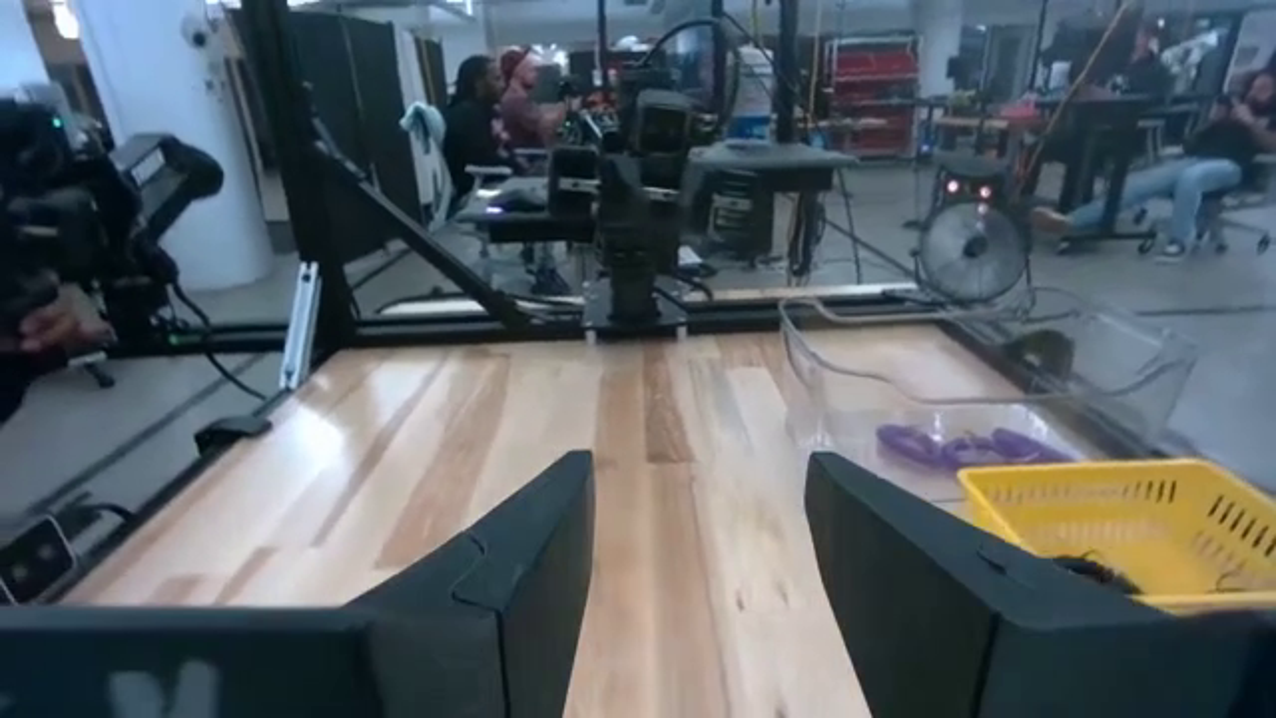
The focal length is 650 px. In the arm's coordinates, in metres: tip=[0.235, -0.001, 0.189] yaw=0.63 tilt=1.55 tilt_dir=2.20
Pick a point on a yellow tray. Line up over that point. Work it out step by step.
Yellow tray: at (1167, 519)
Spot straight below the gripper: below the image
Gap right in the image ~ 0.308 m
Gap up in the image ~ 0.229 m
Image right, in the arm's axes = (cos(yaw), sin(yaw)) = (cos(0.63), sin(0.63)) = (0.808, 0.589)
Image up, in the arm's axes = (-sin(yaw), cos(yaw)) = (-0.589, 0.808)
Move = gap right * image right + gap up * image up = 0.308 * (0.808, 0.589) + 0.229 * (-0.589, 0.808) = (0.114, 0.366) m
Goal = tip + move = (0.235, -0.001) + (0.114, 0.366) = (0.349, 0.365) m
Distance to move = sqrt(0.114**2 + 0.366**2) = 0.383 m
Lined up to begin with (within 0.02 m)? 0.383 >= 0.02, so no
